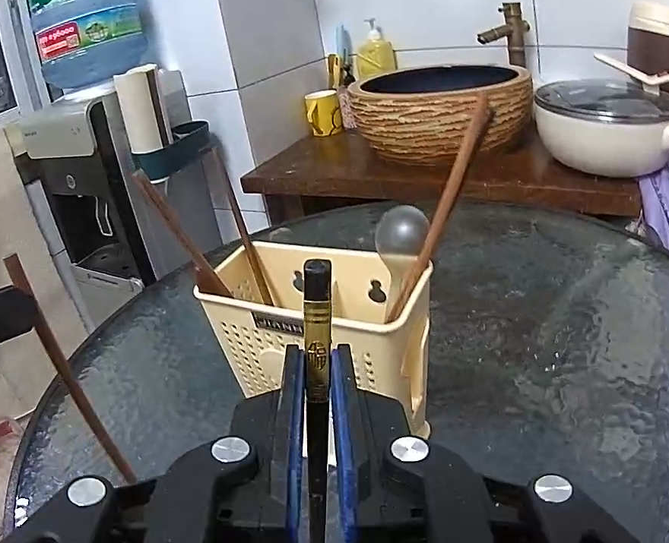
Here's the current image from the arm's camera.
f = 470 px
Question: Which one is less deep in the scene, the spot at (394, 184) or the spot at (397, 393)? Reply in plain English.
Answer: Depth-wise, of the spot at (394, 184) and the spot at (397, 393), the nearer is the spot at (397, 393).

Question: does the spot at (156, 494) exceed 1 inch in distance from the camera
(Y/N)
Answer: Y

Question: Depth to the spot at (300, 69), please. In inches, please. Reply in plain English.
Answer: The scene depth at the spot at (300, 69) is 45.0 inches.

